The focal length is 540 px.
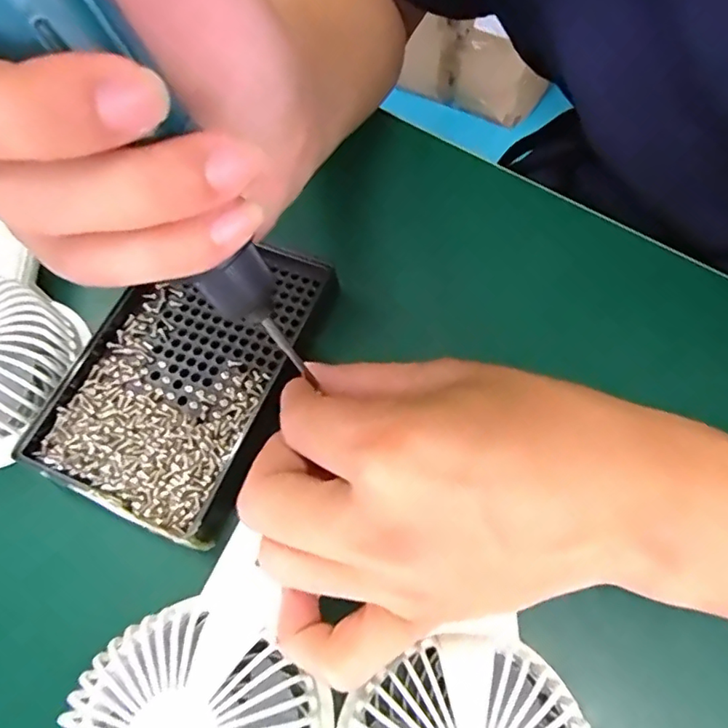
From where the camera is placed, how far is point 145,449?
234 millimetres

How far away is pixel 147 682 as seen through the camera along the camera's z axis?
7.09 inches

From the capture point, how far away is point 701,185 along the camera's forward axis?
0.264 m

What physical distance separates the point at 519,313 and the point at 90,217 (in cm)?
23.5

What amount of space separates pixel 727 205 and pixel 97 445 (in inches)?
12.47

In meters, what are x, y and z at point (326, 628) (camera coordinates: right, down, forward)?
(-0.012, 0.085, 0.177)

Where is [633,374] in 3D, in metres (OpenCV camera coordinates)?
(0.142, 0.006, 0.283)

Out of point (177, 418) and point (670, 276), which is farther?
point (670, 276)

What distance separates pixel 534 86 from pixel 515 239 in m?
1.085

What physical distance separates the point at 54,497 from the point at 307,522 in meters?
0.158

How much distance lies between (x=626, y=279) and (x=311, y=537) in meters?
0.231

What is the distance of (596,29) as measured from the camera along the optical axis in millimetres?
232

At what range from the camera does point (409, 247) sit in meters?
0.316

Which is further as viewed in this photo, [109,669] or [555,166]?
[555,166]

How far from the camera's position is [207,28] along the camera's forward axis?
129mm

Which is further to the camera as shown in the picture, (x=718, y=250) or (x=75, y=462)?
(x=718, y=250)

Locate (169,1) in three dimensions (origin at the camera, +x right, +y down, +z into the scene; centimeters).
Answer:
(-4.4, -8.3, 12.3)

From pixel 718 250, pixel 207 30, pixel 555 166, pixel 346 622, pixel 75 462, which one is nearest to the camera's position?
pixel 207 30

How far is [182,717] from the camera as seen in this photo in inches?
6.82

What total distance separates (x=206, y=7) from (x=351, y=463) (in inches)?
4.59

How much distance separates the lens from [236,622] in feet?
0.624

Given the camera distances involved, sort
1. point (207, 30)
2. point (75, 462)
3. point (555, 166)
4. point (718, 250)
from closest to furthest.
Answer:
point (207, 30), point (75, 462), point (718, 250), point (555, 166)

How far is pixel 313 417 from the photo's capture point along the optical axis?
0.543 ft
